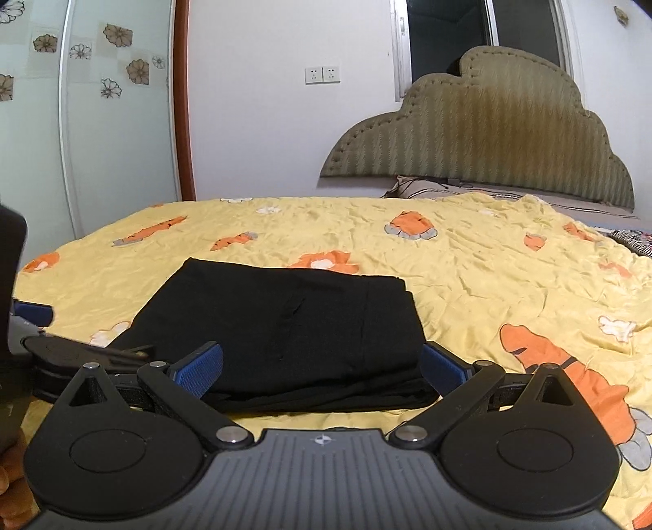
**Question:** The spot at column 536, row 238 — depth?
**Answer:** about 533 millimeters

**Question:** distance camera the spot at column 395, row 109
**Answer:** about 1388 millimeters

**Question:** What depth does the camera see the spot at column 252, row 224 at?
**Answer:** about 651 millimeters

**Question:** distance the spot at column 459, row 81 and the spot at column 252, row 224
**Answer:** about 1357 millimeters

